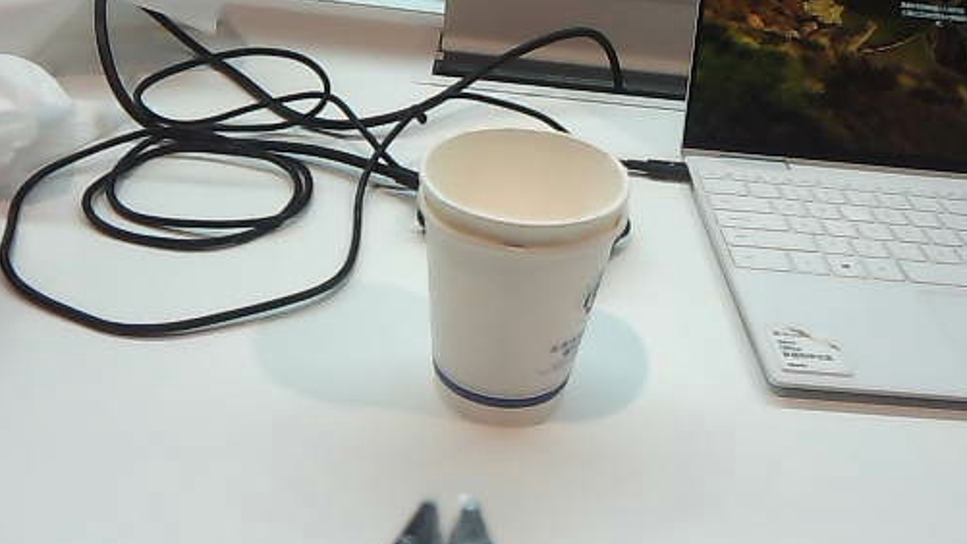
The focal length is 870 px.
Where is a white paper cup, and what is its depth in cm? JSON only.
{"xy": [520, 271], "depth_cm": 28.5}
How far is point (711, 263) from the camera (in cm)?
44.5
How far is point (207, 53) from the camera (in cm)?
59.6
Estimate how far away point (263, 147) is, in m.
0.49
